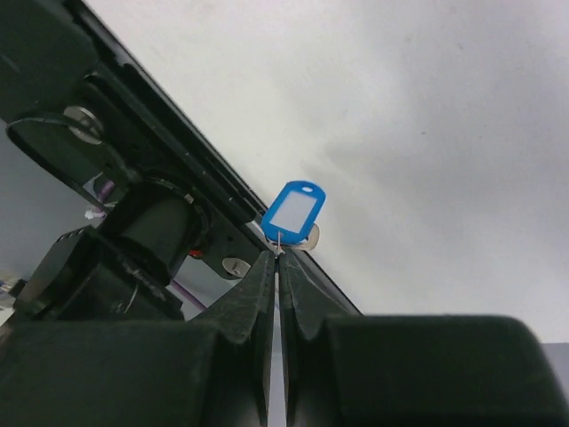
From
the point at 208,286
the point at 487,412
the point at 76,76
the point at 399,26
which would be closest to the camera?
the point at 487,412

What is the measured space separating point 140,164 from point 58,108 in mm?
65

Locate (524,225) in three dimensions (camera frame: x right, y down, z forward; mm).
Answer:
(140, 8, 200)

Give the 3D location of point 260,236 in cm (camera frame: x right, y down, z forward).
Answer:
(-1.8, 1.9, 28.4)

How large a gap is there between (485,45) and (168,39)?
5.91 inches

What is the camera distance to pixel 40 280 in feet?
0.538

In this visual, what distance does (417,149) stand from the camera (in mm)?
185

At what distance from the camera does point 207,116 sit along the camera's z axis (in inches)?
8.29

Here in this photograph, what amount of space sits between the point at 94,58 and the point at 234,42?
0.306 feet

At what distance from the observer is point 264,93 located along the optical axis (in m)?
0.189

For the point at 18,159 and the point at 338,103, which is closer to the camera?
the point at 338,103

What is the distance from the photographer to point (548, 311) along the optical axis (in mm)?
247

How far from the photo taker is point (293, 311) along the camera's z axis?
0.081 m

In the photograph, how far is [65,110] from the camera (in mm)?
236

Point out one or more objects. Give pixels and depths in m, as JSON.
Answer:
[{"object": "blue-tagged key", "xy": [293, 213], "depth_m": 0.158}]

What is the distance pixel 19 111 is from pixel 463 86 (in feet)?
0.975

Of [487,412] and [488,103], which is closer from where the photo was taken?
[487,412]

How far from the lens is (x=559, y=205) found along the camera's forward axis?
7.23 inches
